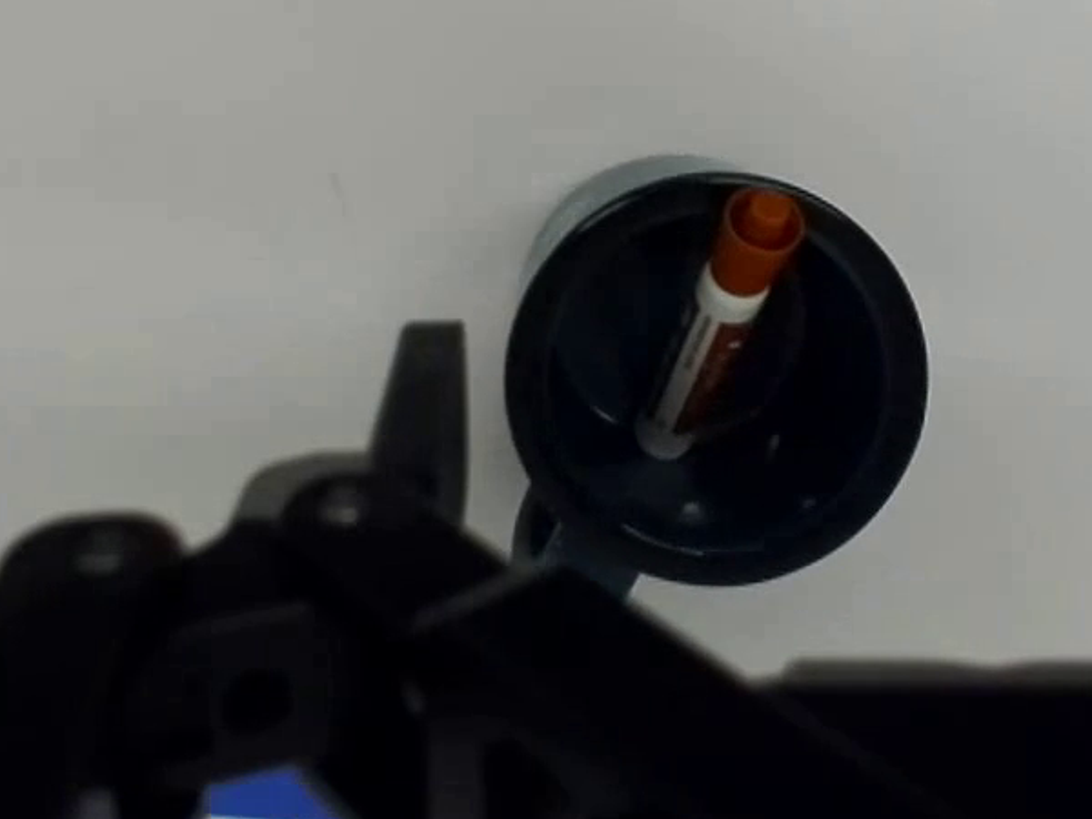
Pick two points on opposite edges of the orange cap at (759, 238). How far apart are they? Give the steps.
Actual size ≈ 2.5 cm
Endpoints: (743, 295), (773, 191)
Size in pixels = √((773 − 743)² + (295 − 191)²) = 108 px
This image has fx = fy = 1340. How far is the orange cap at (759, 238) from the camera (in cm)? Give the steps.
Distance from the camera = focal length × actual size / size in pixels = 1340 × 2.5 / 108 = 31.0 cm
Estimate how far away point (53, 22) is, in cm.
39.3
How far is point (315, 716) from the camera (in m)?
0.116
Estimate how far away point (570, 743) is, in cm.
8.2
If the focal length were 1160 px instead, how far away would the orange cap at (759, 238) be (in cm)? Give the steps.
Distance from the camera = focal length × actual size / size in pixels = 1160 × 2.5 / 108 = 26.9 cm
